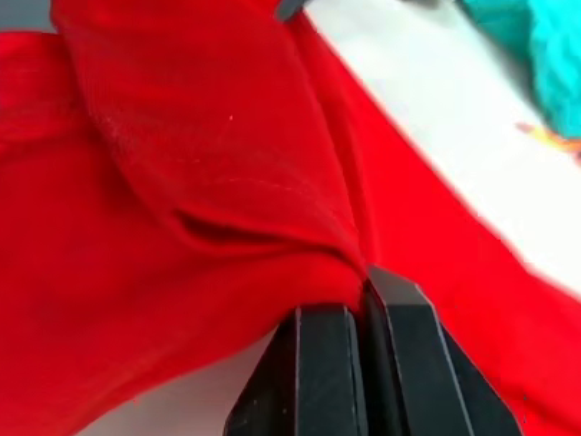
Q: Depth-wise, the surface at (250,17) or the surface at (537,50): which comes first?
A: The surface at (250,17) sits closer.
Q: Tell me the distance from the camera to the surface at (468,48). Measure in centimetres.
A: That's 42.1 cm.
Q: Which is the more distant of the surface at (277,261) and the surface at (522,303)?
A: Probably the surface at (522,303).
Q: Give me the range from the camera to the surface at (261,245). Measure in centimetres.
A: Somewhere near 8.8 cm.
